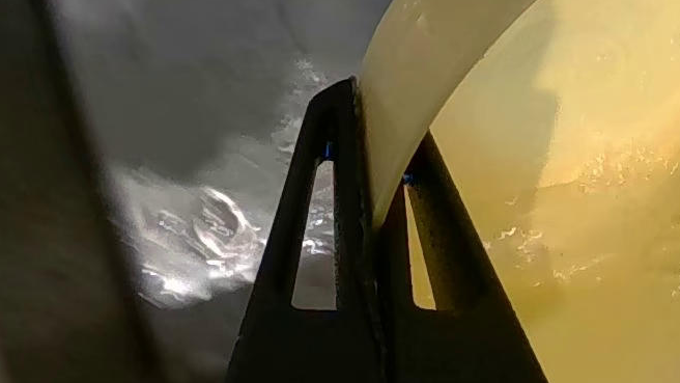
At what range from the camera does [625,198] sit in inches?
6.77

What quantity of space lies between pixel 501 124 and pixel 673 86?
0.041 m

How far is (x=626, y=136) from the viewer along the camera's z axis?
16.9 centimetres

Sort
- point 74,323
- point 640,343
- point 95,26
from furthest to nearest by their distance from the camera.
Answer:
point 95,26 → point 74,323 → point 640,343

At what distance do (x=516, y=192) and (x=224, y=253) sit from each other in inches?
11.70

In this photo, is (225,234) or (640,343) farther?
(225,234)

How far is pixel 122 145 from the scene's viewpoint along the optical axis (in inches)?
16.95

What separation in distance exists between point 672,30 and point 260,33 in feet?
1.050

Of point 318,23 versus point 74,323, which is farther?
point 318,23

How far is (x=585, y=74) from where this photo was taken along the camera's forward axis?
0.160 meters

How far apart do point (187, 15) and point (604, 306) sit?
0.344 metres

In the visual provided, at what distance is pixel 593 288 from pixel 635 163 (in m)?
0.032

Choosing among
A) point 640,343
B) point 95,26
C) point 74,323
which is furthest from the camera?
point 95,26

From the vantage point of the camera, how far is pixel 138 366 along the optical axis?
39.4 centimetres

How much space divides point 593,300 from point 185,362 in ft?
1.051

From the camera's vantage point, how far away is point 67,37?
42.1 centimetres

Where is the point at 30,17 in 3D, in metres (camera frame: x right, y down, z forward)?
(-0.183, -0.103, 0.379)

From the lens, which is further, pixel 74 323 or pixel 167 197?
pixel 167 197

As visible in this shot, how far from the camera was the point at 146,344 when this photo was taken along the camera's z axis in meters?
0.428

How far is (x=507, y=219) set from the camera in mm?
171

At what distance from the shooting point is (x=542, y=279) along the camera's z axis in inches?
6.68

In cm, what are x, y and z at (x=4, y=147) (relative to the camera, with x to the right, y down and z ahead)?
(-14.6, -1.9, 28.2)

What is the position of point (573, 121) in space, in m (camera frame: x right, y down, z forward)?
(0.056, -0.017, 0.166)
